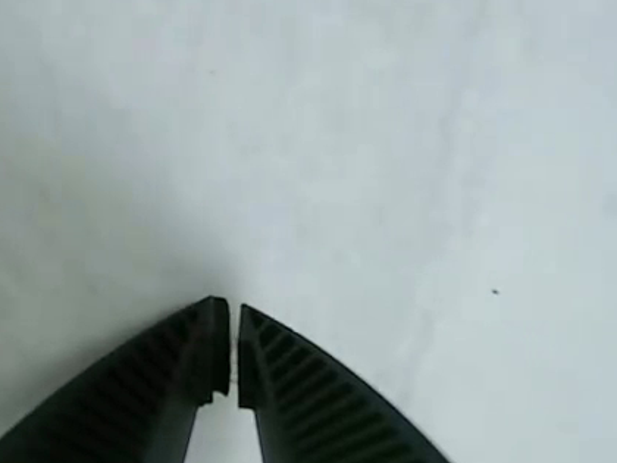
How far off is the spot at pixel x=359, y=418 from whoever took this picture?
9.5 cm

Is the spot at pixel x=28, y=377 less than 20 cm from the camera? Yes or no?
yes

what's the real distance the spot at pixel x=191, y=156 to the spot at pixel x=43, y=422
5.1 cm

